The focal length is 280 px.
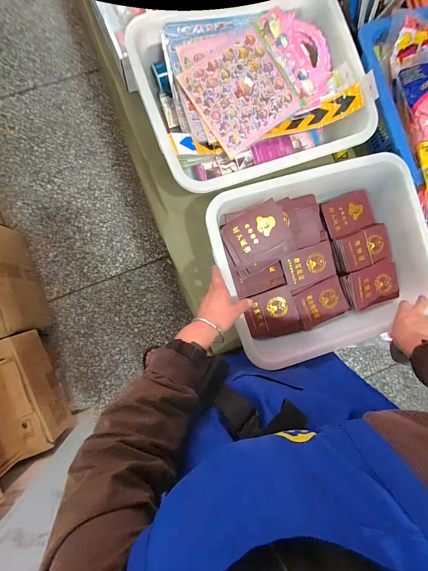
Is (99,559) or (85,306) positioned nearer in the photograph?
(99,559)

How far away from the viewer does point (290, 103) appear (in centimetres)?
63.5

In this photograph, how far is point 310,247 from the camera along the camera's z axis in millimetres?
654

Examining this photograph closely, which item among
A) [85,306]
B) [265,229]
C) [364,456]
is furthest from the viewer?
[85,306]

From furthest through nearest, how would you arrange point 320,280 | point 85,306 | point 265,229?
point 85,306 → point 320,280 → point 265,229

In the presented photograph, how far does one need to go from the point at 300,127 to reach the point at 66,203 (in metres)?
0.985

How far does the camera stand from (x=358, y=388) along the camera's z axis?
0.432m

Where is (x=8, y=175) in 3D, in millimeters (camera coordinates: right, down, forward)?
(-856, -461, 1182)

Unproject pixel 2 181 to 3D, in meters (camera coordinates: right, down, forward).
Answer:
(-0.878, -0.434, 1.176)

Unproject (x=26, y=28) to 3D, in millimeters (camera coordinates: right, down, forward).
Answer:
(-815, -1114, 1229)

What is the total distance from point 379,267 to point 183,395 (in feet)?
1.838

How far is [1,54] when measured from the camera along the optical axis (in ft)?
3.972

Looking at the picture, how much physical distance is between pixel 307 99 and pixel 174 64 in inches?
11.92

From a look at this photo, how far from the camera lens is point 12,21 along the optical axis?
1.227 metres

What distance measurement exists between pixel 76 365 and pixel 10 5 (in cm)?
158.1

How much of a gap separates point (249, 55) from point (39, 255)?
3.407 feet

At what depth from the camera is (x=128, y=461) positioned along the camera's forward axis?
280mm

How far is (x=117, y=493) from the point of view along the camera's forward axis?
25.1cm

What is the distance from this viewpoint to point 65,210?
3.923ft

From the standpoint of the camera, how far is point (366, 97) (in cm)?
60.5

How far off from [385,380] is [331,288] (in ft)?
3.105

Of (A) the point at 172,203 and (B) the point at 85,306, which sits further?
(B) the point at 85,306

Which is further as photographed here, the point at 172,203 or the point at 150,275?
the point at 150,275
